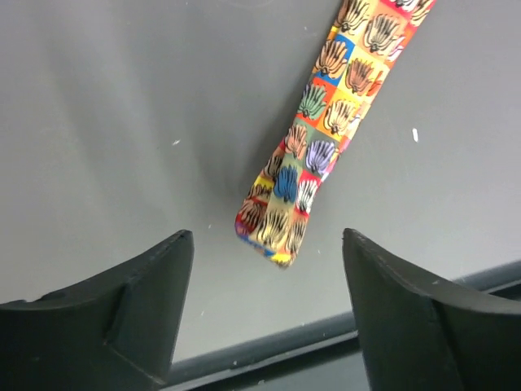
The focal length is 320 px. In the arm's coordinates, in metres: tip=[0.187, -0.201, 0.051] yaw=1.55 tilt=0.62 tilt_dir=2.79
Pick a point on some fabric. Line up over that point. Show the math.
Fabric: at (371, 30)
Where the gripper would land: (252, 221)
Offset right in the image ≈ 0.064 m
Offset up in the image ≈ 0.095 m
Image right, in the arm's axes = (cos(yaw), sin(yaw)) = (cos(1.55), sin(1.55)) = (0.021, 1.000)
Image up, in the arm's axes = (-sin(yaw), cos(yaw)) = (-1.000, 0.021)
Move = offset right × image right + offset up × image up = 0.064 × (0.021, 1.000) + 0.095 × (-1.000, 0.021) = (-0.094, 0.066) m
Goal = tip + move = (0.187, -0.201) + (-0.094, 0.066) = (0.093, -0.135) m
Length of the move = √((-0.094)² + 0.066²) = 0.115 m
Lined up to begin with (within 0.02 m)? 0.115 ≥ 0.02, so no
